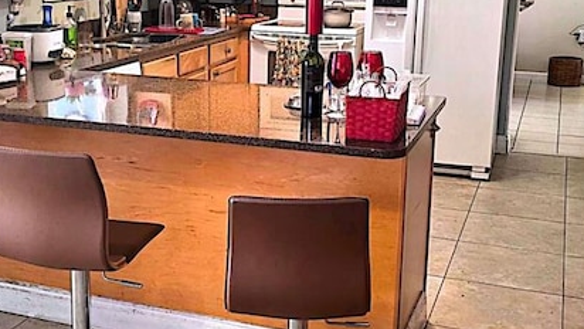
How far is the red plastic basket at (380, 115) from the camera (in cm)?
249.2
